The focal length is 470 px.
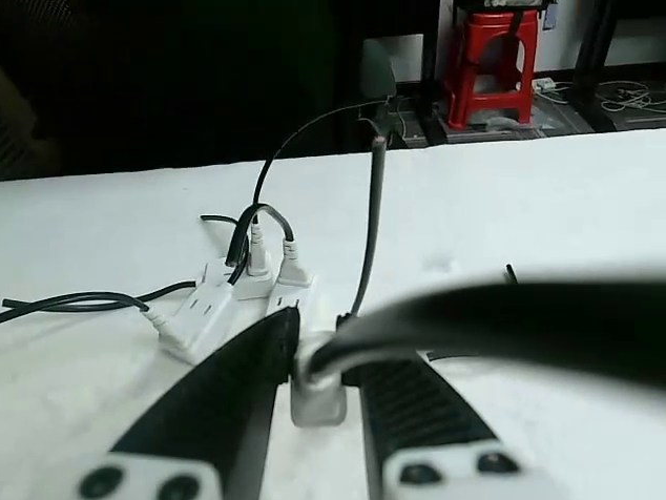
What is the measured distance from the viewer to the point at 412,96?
1717 millimetres

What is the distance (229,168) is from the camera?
0.476 metres

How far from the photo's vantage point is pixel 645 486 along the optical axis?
0.757 feet

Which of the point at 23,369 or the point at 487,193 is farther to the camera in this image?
the point at 487,193

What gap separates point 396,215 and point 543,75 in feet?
5.054

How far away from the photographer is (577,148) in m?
0.458

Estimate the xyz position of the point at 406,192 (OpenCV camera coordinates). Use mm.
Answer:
(66, -52, 426)

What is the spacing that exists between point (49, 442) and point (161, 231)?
0.186 m

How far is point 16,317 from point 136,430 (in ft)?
1.077

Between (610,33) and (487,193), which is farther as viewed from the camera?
(610,33)

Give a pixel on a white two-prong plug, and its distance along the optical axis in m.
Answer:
(316, 387), 0.126 m

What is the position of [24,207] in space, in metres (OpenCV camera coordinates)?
(-0.288, -0.040, 0.450)

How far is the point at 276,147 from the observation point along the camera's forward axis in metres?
0.604

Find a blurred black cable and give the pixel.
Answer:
(521, 312)

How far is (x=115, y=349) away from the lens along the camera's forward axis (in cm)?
32.0

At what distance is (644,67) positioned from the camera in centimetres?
167.2

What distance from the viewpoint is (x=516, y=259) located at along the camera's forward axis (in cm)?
35.4

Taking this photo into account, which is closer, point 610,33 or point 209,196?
point 209,196

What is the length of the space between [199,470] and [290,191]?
1.236ft
